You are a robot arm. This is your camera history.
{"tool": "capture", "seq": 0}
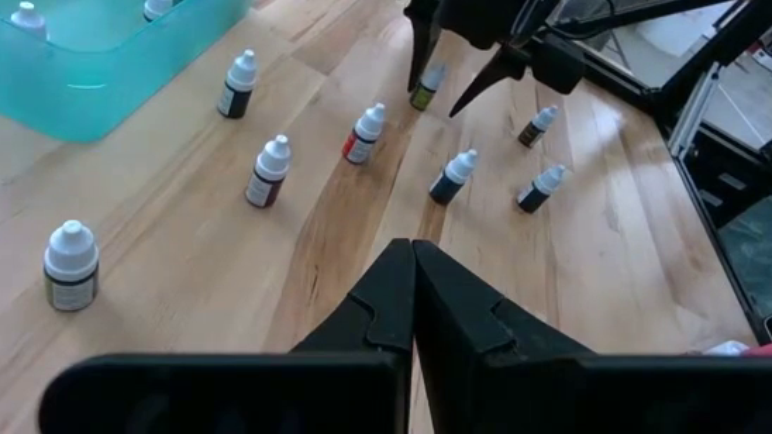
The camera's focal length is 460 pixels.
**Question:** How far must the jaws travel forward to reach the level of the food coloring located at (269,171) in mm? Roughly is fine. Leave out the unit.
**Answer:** 143

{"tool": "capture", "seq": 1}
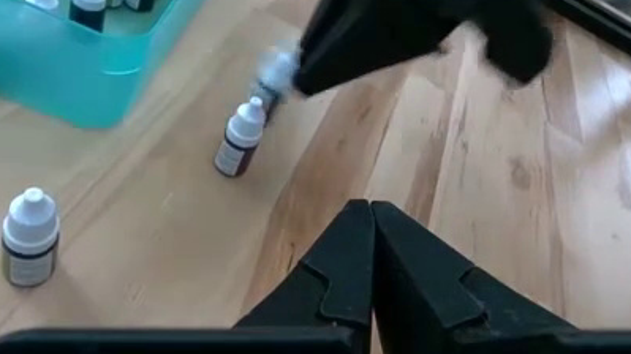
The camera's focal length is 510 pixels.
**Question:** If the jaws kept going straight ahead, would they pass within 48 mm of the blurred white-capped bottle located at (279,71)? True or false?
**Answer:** true

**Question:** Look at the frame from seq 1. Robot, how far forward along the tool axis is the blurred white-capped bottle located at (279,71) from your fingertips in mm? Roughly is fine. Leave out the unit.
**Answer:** 169

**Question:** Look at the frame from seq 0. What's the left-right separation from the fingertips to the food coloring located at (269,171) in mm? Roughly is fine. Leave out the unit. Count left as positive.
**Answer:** 69

